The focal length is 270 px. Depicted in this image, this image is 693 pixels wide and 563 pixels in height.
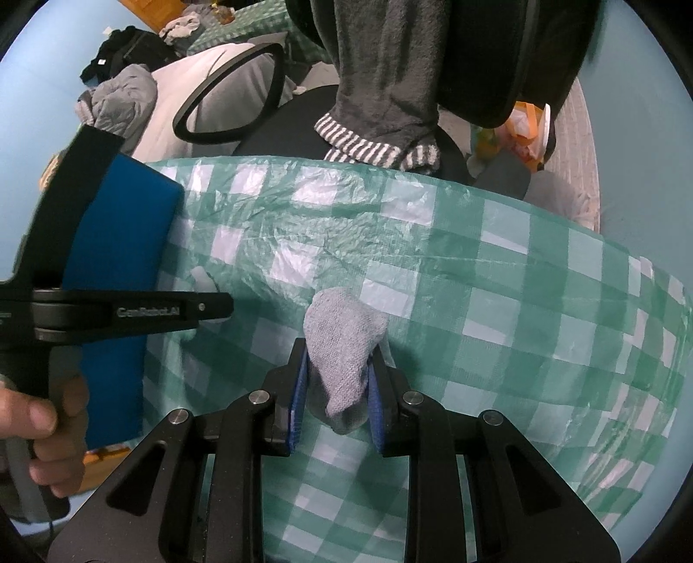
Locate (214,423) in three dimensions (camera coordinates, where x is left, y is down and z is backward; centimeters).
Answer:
(3.6, 4.3, -6.7)

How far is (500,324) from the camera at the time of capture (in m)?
0.14

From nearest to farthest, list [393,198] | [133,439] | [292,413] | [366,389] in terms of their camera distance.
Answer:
[292,413]
[366,389]
[393,198]
[133,439]

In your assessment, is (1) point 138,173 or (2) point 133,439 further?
(2) point 133,439

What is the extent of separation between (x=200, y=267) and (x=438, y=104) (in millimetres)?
410

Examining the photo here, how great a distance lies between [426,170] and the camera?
14.86 inches

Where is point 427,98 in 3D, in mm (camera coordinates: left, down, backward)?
(-136, -269, -309)

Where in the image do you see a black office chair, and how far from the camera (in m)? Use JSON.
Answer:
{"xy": [268, 129], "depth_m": 0.509}

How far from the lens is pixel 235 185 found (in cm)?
22.1

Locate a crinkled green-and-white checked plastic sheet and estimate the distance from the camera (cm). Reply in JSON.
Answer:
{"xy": [498, 312], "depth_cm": 14.5}

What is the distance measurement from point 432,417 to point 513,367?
112 mm

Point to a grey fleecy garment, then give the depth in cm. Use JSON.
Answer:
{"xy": [381, 79], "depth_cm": 34.8}

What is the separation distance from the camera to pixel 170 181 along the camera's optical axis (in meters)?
0.23

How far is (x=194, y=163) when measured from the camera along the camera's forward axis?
0.25 m

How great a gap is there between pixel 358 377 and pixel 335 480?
0.397 ft

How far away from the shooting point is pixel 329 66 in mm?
1110

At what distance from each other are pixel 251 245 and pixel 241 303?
47 millimetres

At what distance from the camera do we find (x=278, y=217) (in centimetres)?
20.1

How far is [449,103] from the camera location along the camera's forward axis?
31.7 centimetres

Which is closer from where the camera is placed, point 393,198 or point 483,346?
point 483,346

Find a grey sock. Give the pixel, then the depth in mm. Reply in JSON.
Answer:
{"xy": [341, 346], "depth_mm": 113}
